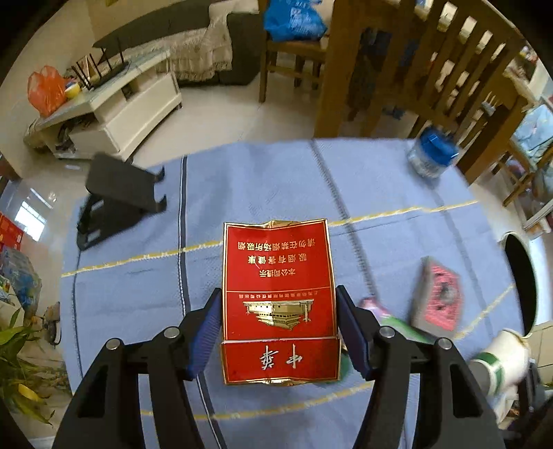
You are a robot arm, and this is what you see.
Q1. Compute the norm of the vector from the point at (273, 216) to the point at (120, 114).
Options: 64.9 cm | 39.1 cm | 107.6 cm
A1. 107.6 cm

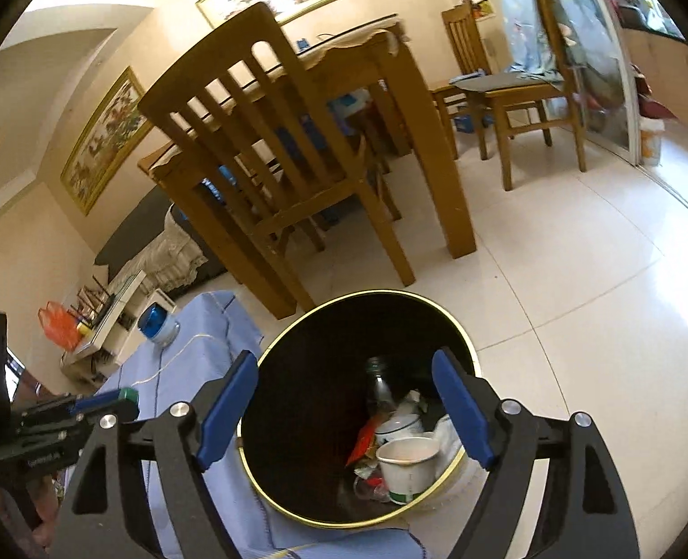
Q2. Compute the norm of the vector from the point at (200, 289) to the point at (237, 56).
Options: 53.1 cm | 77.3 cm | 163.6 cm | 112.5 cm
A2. 163.6 cm

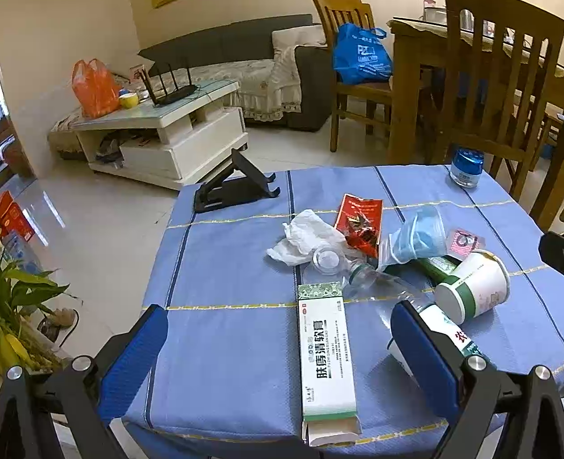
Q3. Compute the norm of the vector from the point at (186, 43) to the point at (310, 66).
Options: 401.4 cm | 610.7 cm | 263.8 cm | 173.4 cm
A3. 173.4 cm

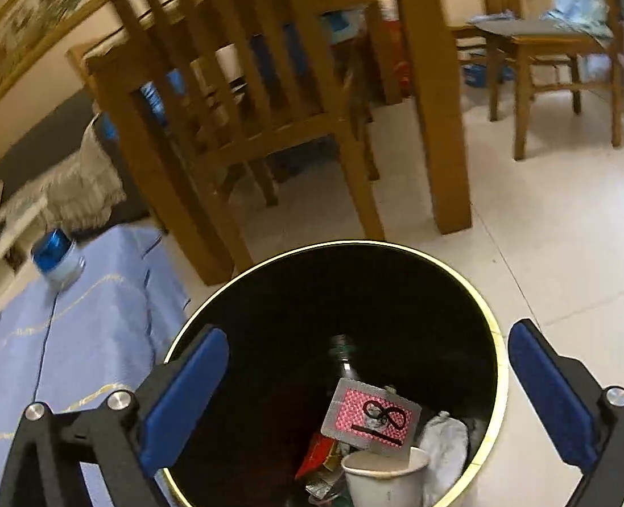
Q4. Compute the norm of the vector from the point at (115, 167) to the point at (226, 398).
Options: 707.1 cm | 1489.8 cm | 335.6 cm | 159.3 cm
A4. 159.3 cm

